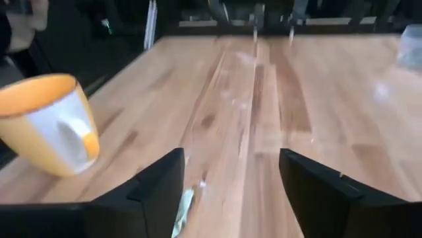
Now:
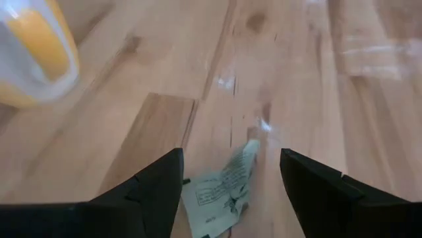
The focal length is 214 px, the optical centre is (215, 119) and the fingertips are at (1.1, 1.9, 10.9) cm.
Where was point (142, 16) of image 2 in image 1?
[139, 117]
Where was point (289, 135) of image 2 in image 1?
[214, 189]
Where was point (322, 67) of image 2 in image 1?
[240, 149]
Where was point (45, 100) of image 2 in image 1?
[77, 172]
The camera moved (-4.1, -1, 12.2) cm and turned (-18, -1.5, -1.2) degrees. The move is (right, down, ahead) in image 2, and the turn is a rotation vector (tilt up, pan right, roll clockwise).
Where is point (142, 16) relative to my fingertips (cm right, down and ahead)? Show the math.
Same point in image 1: (139, 117)
Lens distortion: small
Without the rotation = (139, 117) rotated by (18, 1.5, 1.2) degrees = (142, 46)
Disparity in y = 46 - 16 = 30 px
Pixels from centre = 46 - 119 = -73 px
Depth = (focal length * move down - pixels from centre * move ahead) / disparity = (214 * (-1) - (-73) * 12.2) / 30 = (-214 - (-890.6)) / 30 = 676.6 / 30 = 22.6 cm
Right of the camera ≈ -7.8 cm
Down from the camera ≈ -11.0 cm
Offset = (right, down, depth) - fingertips = (-7.8, -11.0, 22.6) - (1.1, 1.9, 10.9) = (-8.9, -12.9, 11.7) cm
Between the fingers? no
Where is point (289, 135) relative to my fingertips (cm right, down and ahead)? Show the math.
Same point in image 1: (214, 189)
Lens distortion: small
Without the rotation = (214, 189) rotated by (18, 1.5, 1.2) degrees = (219, 119)
Disparity in x = 219 - 289 = -70 px
Pixels from centre = 219 - 215 = 4 px
Depth = (focal length * move right - pixels from centre * move ahead) / disparity = (214 * (-4.1) - 4 * 12.2) / (-70) = (-877.4 - 48.8) / (-70) = -926.2 / (-70) = 13.2 cm
Right of the camera = (x - centre x) * depth / focal length = (289 - 215) * 13.2 / 214 = 4.6 cm
Down from the camera = (y - centre y) * depth / focal length = (135 - 119) * 13.2 / 214 = 1.0 cm
Offset = (right, down, depth) - fingertips = (4.6, 1.0, 13.2) - (1.1, 1.9, 10.9) = (3.5, -0.9, 2.3) cm
Between the fingers? no
